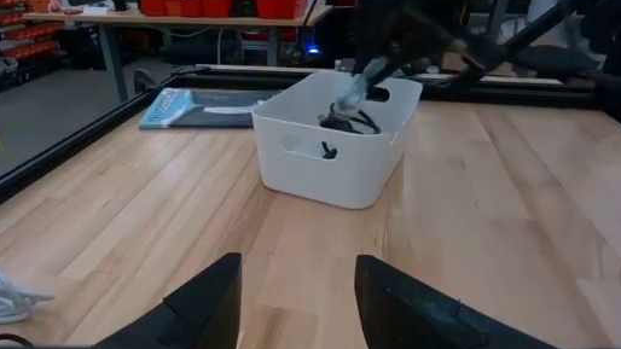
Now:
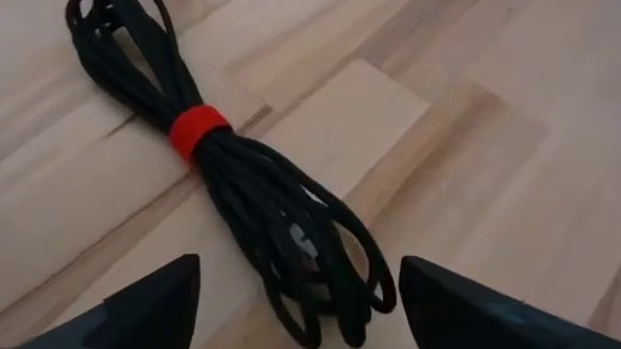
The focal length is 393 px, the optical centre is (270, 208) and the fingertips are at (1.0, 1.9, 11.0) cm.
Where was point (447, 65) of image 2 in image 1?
[245, 301]
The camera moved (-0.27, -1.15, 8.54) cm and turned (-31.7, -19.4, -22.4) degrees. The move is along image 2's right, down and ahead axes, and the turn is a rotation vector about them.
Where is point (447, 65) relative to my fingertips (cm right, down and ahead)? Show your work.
In image 1: (245, 301)
Lens distortion: small
Corrected for the turn = (245, 301) rotated by (31.7, 19.4, 22.4) degrees = (391, 91)
Shift in x = 391 − 447 = -56 px
Pixels from centre = 391 − 270 = 121 px
Depth = (focal length × move right − pixels from centre × move ahead) ÷ shift = (393 × (-0.27) − 121 × 8.54) ÷ (-56) = (-106.11 − 1033.34) ÷ (-56) = -1139.45 ÷ (-56) = 20.3 cm
Right of the camera = (x − centre x) × depth ÷ focal length = (447 − 270) × 20.3 ÷ 393 = 9.1 cm
Down from the camera = (y − centre y) × depth ÷ focal length = (65 − 208) × 20.3 ÷ 393 = -7.4 cm
From the fingertips = (right, down, depth) − fingertips = (9.1, -7.4, 20.3) − (1.0, 1.9, 11.0) = (8.1, -9.3, 9.3) cm
Is that point where the fingertips would close? no
